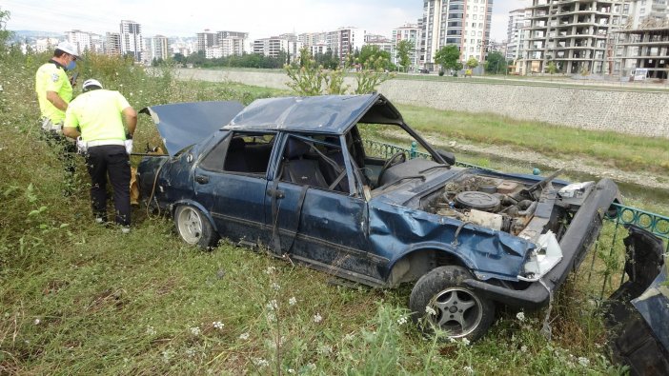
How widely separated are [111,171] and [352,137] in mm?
2879

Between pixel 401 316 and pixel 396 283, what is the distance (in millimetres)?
1029

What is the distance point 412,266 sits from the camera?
4.08 meters

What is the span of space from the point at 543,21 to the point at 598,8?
7.62 meters

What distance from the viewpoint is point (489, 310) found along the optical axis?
11.7 ft

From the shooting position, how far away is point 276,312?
3.07 meters

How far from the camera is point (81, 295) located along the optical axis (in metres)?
4.07

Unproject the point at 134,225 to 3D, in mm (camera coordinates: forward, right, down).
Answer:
(5969, -2533, 471)

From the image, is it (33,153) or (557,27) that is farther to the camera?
(557,27)

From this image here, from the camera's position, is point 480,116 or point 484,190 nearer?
point 484,190

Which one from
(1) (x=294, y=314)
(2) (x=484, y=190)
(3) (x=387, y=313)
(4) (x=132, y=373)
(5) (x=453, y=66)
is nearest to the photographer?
(3) (x=387, y=313)

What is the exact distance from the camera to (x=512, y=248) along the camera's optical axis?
337 centimetres

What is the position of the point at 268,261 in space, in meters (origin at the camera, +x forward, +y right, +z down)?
(4.67, -0.66, 0.73)

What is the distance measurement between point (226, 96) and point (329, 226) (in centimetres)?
1233

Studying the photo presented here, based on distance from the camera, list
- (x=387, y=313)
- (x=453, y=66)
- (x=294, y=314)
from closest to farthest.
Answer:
(x=387, y=313), (x=294, y=314), (x=453, y=66)

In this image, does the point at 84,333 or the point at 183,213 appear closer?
the point at 84,333

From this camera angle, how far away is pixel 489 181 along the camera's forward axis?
5137 millimetres

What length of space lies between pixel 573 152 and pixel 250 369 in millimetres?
20565

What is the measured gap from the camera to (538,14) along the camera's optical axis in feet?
242

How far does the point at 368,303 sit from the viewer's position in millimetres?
4172

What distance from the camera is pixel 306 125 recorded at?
4.59m

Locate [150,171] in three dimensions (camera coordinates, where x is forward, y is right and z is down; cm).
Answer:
(579, -227, -20)

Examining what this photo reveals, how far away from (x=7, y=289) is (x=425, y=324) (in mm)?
3489
